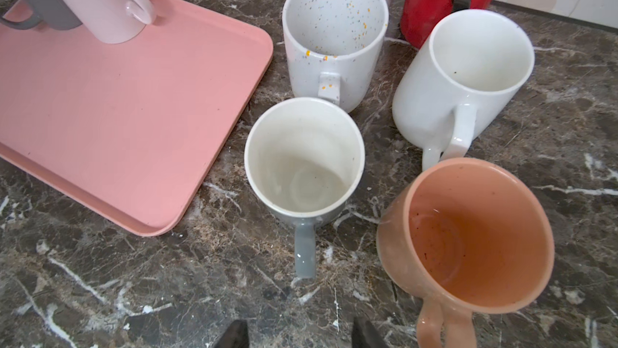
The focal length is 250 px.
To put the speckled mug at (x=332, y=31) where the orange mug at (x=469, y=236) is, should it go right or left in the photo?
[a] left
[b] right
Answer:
[b] right
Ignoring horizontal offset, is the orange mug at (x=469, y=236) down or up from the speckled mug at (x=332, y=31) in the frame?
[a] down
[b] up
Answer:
[a] down
